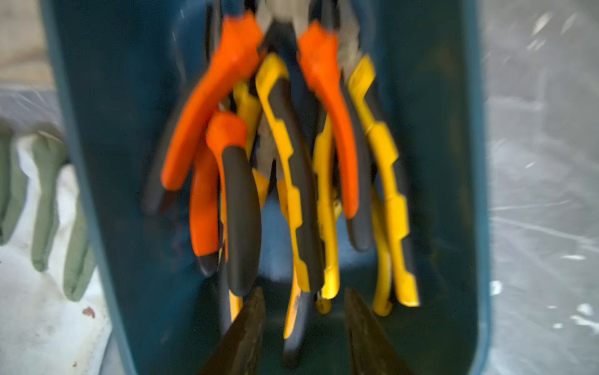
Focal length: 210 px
Straight-line distance, the spot at 53,321 to the spot at 294,249? I need it in millimeters. Return JSON.
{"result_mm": 206}
What is the distance between the camera and the spot at 353,208? I need it in millimeters. Return JSON.
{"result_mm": 96}
Can you tell me whether the spot at 119,364 or the spot at 492,45 is closer to the camera? Return JSON.
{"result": "spot at 492,45"}
Given 100 millimeters, is the spot at 53,321 nearer the camera than that? Return JSON.
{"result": false}
